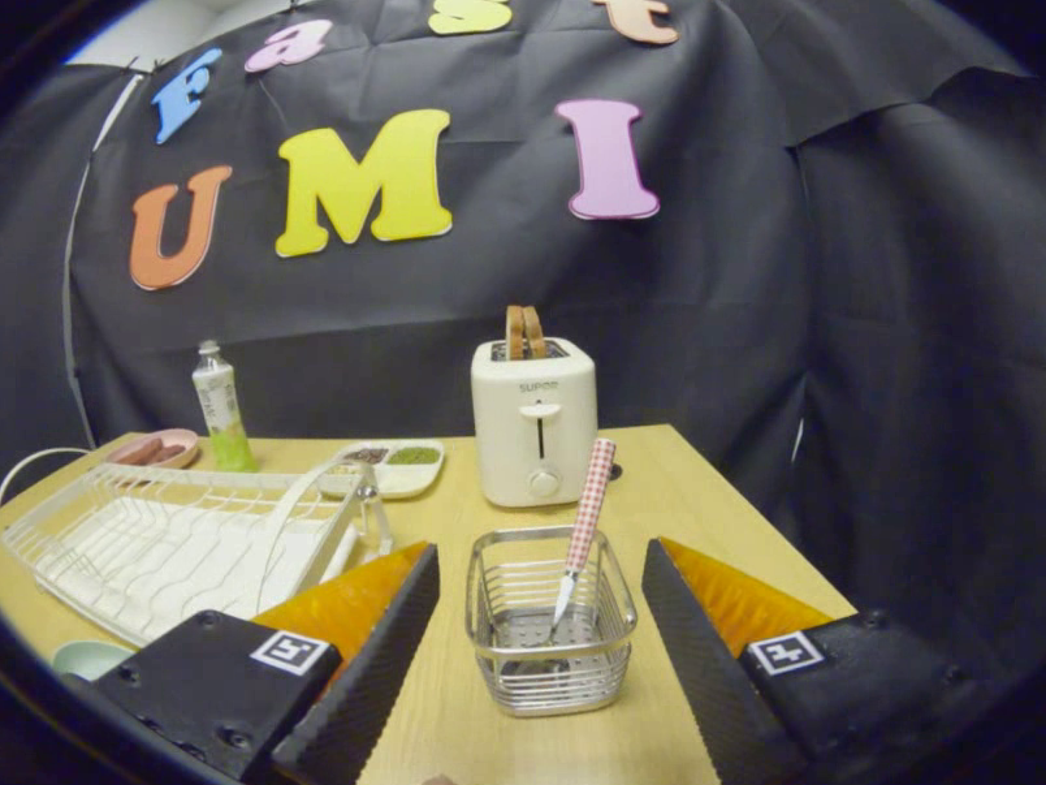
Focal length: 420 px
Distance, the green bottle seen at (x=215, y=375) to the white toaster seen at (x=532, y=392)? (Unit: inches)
16.9
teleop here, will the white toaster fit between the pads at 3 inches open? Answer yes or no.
No.
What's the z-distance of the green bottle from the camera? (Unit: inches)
16.7
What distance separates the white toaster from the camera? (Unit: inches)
14.9
